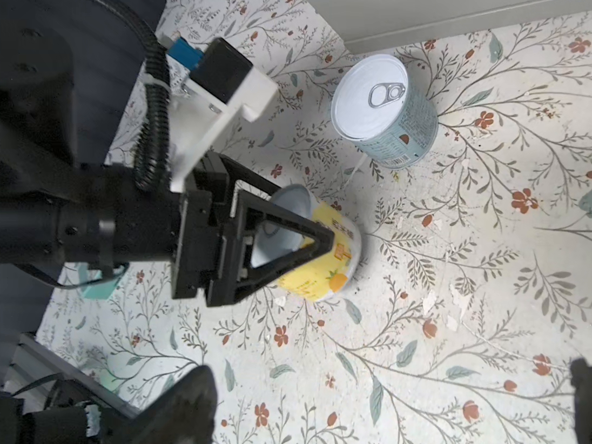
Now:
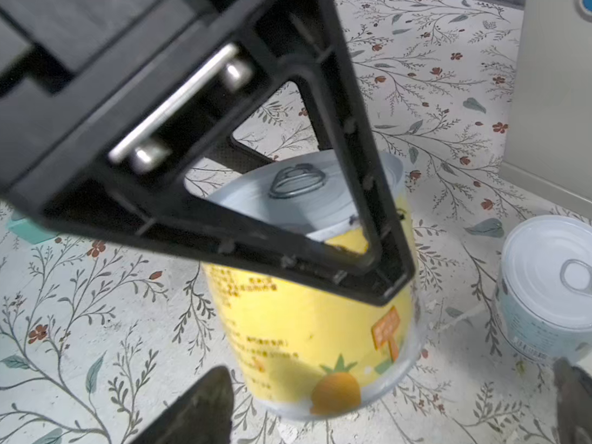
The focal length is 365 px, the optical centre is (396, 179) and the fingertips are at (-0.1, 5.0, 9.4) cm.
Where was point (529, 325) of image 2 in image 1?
[366, 148]
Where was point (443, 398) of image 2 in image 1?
[355, 225]
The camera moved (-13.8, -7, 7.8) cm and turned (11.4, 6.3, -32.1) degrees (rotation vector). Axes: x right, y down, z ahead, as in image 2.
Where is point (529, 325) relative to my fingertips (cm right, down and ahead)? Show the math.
Same point in image 1: (366, 148)
Lens distortion: small
Corrected for the turn = (366, 148) rotated by (-11.4, -6.3, 32.1) degrees = (329, 195)
Disparity in x = 329 - 529 = -200 px
Pixels from centre = 329 - 396 = -67 px
Depth = (focal length * move right - pixels from centre * move ahead) / disparity = (365 * (-13.8) - (-67) * 7.8) / (-200) = (-5037 - (-522.6)) / (-200) = -4514.4 / (-200) = 22.6 cm
Right of the camera: about 8.3 cm
Down from the camera: about 8.5 cm
From the fingertips = (right, down, depth) - fingertips = (8.3, 8.5, 22.6) - (-0.1, 5.0, 9.4) = (8.4, 3.5, 13.2) cm
Between the fingers? no
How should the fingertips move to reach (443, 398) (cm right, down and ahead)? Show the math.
Same point in image 1: (355, 225)
Lens distortion: small
Corrected for the turn = (355, 225) rotated by (-11.4, -6.3, 32.1) degrees = (273, 257)
Disparity in x = 273 - 443 = -170 px
Pixels from centre = 273 - 396 = -123 px
Depth = (focal length * move right - pixels from centre * move ahead) / disparity = (365 * (-13.8) - (-123) * 7.8) / (-170) = (-5037 - (-959.4)) / (-170) = -4077.6 / (-170) = 24.0 cm
Right of the camera: about 3.1 cm
Down from the camera: about 13.5 cm
From the fingertips = (right, down, depth) - fingertips = (3.1, 13.5, 24.0) - (-0.1, 5.0, 9.4) = (3.2, 8.5, 14.6) cm
Between the fingers? no
